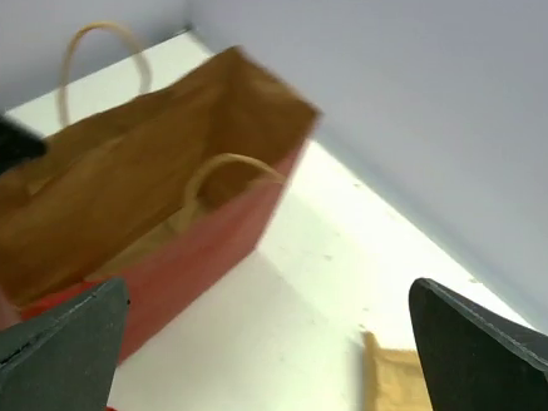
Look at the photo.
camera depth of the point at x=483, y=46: 61.4 centimeters
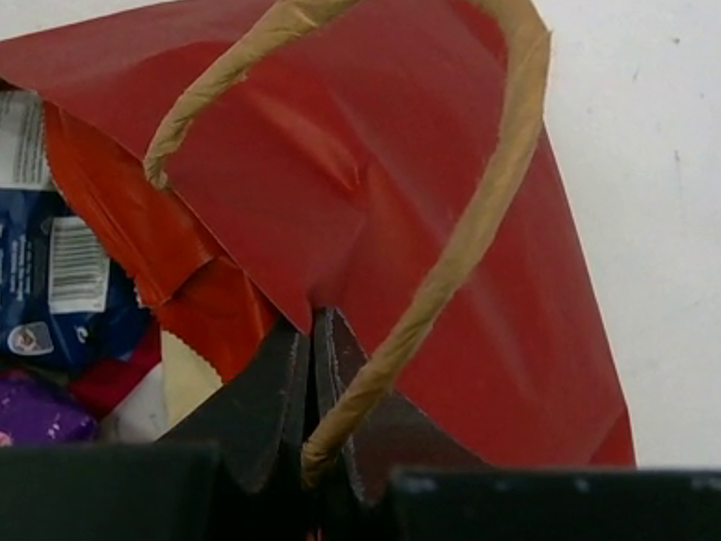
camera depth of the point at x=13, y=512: 3.2 centimeters
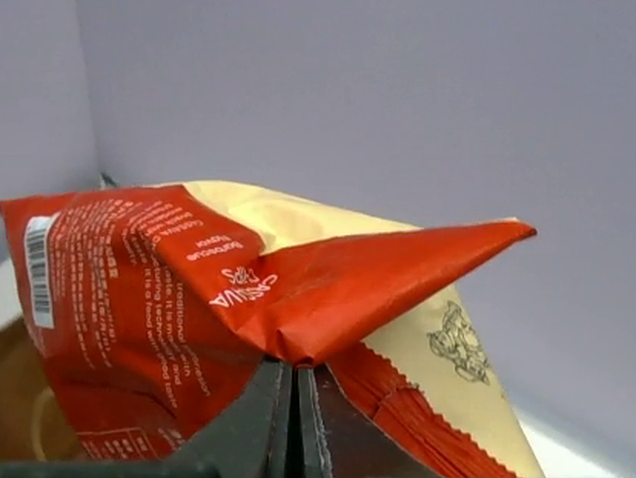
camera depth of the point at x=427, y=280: 14.6 centimeters
